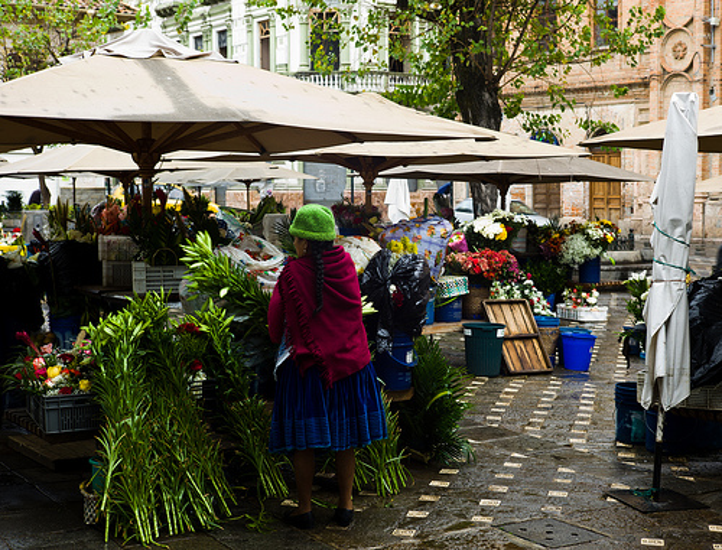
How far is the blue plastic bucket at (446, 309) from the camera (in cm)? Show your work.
Edges: (434, 309), (462, 309)
True size ≈ 29.6 cm
Size in pixels = 462 - 434 = 28 px
Focal length ≈ 920 px
Distance = focal length * true size / size in pixels = 920 * 29.6 / 28 = 972.6 cm
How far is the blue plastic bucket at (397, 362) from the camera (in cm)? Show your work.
Edges: (396, 334), (395, 391)
True size ≈ 37.8 cm
Size in pixels = sqrt((396 - 395)^2 + (391 - 334)^2) = 57 px
Distance = focal length * true size / size in pixels = 920 * 37.8 / 57 = 610.1 cm
